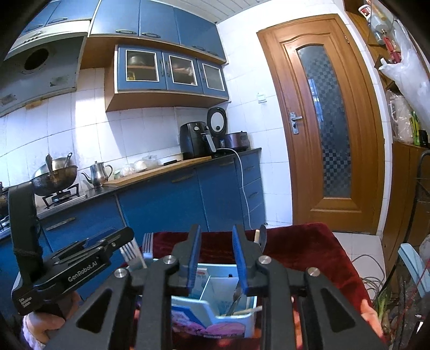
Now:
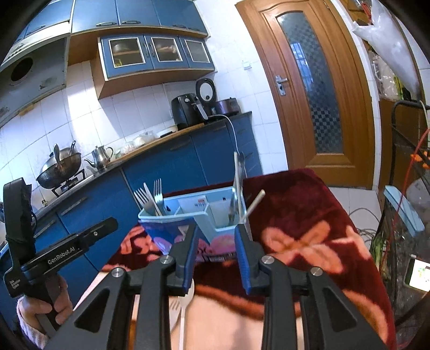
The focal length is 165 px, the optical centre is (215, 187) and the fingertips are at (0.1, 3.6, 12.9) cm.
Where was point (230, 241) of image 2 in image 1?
[231, 327]
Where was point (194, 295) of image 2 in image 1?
out of view
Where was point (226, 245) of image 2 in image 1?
[226, 330]
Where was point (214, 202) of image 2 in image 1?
[217, 277]
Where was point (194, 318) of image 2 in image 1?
out of view
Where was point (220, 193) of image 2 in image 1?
[225, 269]
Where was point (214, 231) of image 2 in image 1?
[214, 318]
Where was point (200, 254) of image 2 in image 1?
[193, 331]
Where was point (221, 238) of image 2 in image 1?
[221, 326]
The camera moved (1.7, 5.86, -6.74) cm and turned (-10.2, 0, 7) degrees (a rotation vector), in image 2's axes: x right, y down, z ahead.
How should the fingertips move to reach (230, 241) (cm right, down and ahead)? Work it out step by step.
Match in image 1: (231, 327)
Lens distortion: too large to triangulate
Depth ≈ 24.9 cm
Right of the camera ≈ 2.3 cm
Down from the camera ≈ 8.5 cm
Offset = (right, down, depth) − fingertips = (2.3, 8.5, 24.9) − (0.1, 3.6, 12.9) = (2.2, 4.9, 12.0) cm
Between the fingers? no
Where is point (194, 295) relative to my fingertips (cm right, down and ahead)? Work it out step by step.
Match in image 1: out of view, so can't triangulate
Depth ≈ 21.8 cm
Right of the camera ≈ -3.3 cm
Down from the camera ≈ 17.0 cm
Offset = (right, down, depth) − fingertips = (-3.3, 17.0, 21.8) − (0.1, 3.6, 12.9) = (-3.4, 13.4, 8.9) cm
Between the fingers? no
